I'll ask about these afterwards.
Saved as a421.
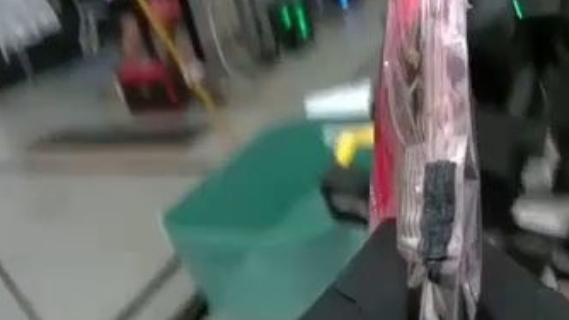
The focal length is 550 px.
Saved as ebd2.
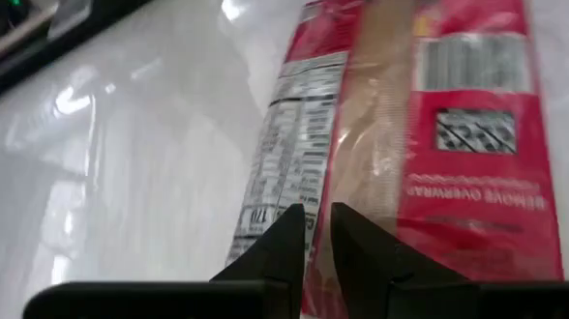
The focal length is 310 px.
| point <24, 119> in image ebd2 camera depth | 0.3 metres |
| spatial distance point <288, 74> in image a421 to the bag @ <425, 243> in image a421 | 4.4 metres |
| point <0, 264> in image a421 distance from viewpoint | 2.7 metres |
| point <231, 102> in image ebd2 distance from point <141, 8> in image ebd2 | 0.2 metres |
